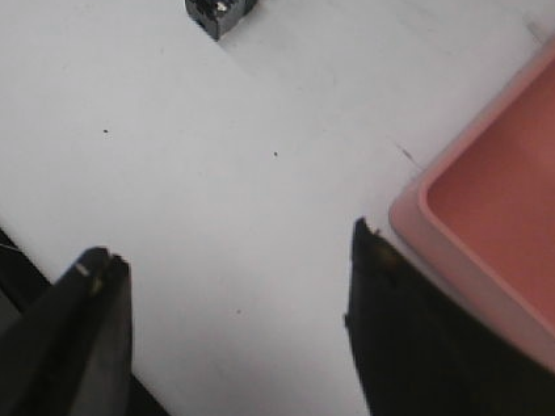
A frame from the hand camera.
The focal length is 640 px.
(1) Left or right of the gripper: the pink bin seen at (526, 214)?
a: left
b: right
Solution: b
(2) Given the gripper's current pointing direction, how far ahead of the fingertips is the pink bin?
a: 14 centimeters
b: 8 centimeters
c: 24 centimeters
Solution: c
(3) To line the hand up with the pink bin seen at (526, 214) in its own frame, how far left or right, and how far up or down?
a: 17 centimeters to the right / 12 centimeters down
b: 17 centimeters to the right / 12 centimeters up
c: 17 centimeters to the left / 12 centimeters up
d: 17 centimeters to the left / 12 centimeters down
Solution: a
